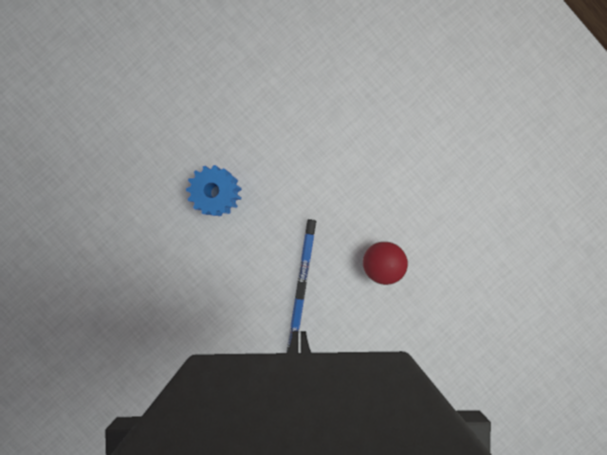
Prompt: Say the move that gets the fingers lined up with the gear.
Response: Left: 3.0 inches; up: 3.4 inches.

Prompt: How far are the tips of the gripper jaws from the ball?
Response: 3.9 inches.

Prompt: sideways offset the surface at (495, 392) vs gripper
Response: Right: 7.0 inches.

Prompt: which way to nudge the arm for the surface at (450, 125), left or right
Response: Right.

Prompt: Along the gripper's forward direction, how far do the fingertips have left to the gear?
Response: 3.5 inches.

Prompt: What planar nudge makes the fingers point straight at the pencil?
Response: Right: 0.1 inches; up: 0.4 inches.

